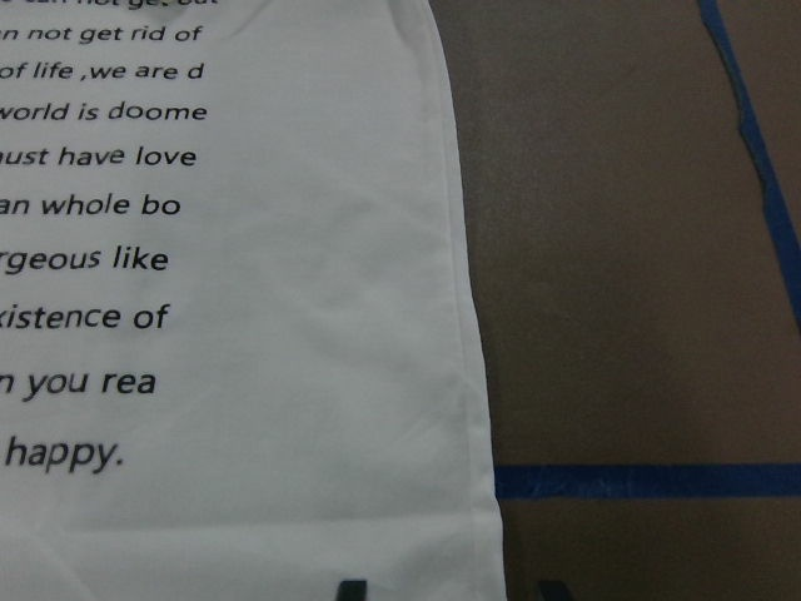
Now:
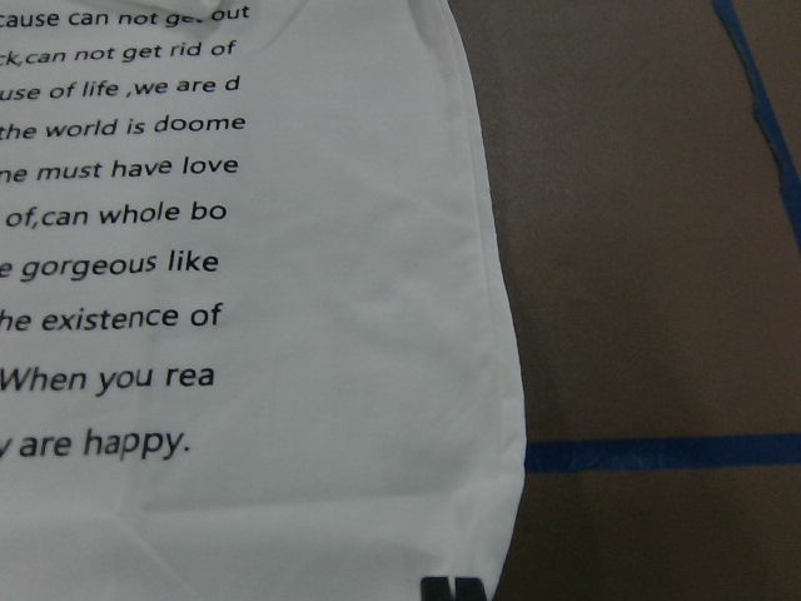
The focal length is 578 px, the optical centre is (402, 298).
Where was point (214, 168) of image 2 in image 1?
[170, 160]
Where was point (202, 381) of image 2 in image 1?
[141, 388]
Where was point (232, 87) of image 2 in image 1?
[195, 75]
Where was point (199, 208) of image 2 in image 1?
[151, 202]
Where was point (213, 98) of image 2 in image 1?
[174, 85]
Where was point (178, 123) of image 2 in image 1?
[134, 110]
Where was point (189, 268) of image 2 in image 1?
[136, 266]
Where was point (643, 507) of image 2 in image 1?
[611, 540]
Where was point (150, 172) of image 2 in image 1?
[101, 161]
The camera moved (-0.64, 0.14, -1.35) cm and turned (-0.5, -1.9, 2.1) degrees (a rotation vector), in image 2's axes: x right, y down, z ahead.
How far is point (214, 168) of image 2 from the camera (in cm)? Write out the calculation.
Match in image 1: (170, 160)
Lens distortion: small
Corrected for the turn = (170, 160) rotated by (0.5, 1.9, -2.1) degrees = (187, 165)
Disparity in x = 187 − 214 = -27 px
Pixels from centre = 187 − 402 = -215 px
Depth = (focal length × move right − pixels from centre × move ahead) / disparity = (578 × (-0.64) − (-215) × (-1.35)) / (-27) = (-369.92 − 290.25) / (-27) = -660.17 / (-27) = 24.5 cm
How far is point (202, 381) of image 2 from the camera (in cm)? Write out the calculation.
Match in image 1: (141, 388)
Lens distortion: small
Corrected for the turn = (141, 388) rotated by (0.5, 1.9, -2.1) degrees = (167, 391)
Disparity in x = 167 − 202 = -35 px
Pixels from centre = 167 − 402 = -235 px
Depth = (focal length × move right − pixels from centre × move ahead) / disparity = (578 × (-0.64) − (-235) × (-1.35)) / (-35) = (-369.92 − 317.25) / (-35) = -687.17 / (-35) = 19.6 cm
